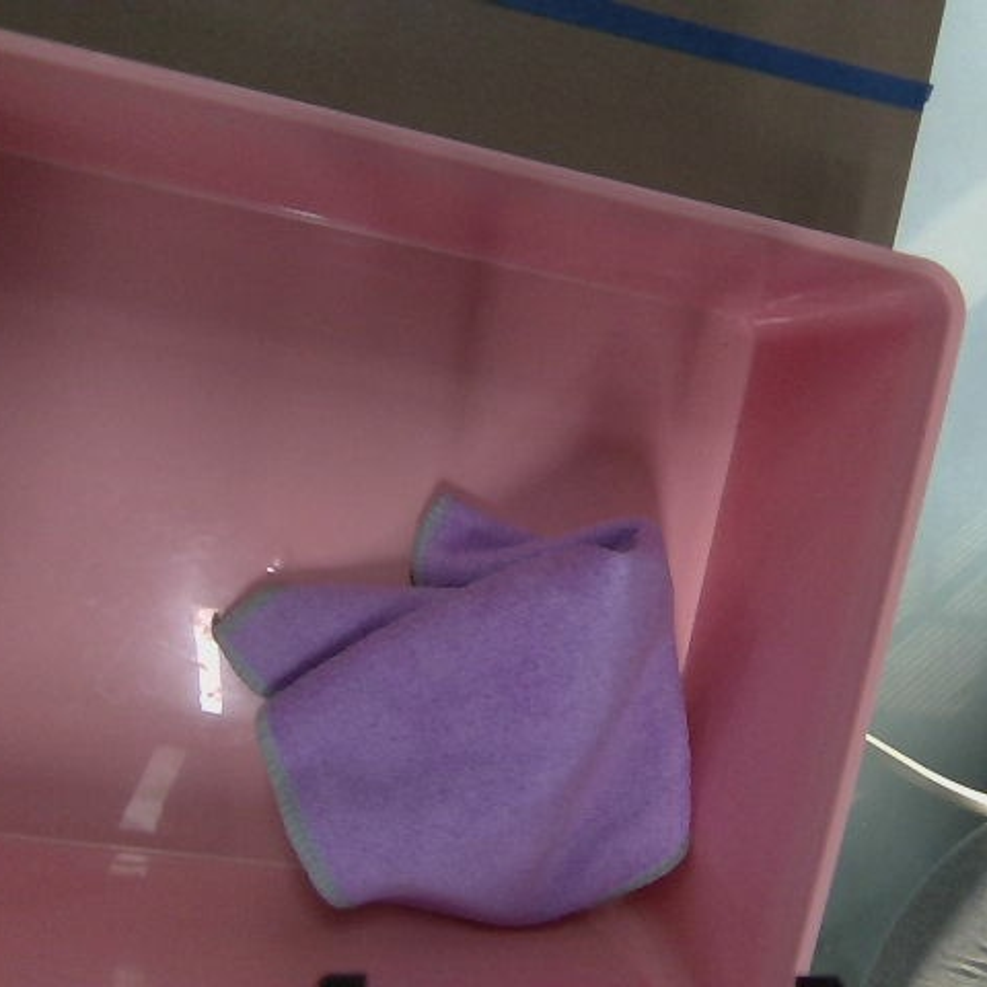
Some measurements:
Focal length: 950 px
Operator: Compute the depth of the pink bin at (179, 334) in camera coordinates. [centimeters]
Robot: around 30.6 cm
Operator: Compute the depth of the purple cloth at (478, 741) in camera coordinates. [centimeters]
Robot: around 29.1 cm
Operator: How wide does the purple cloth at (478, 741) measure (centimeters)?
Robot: around 13.5 cm
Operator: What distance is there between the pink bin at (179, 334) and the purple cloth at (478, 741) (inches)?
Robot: around 6.3 in
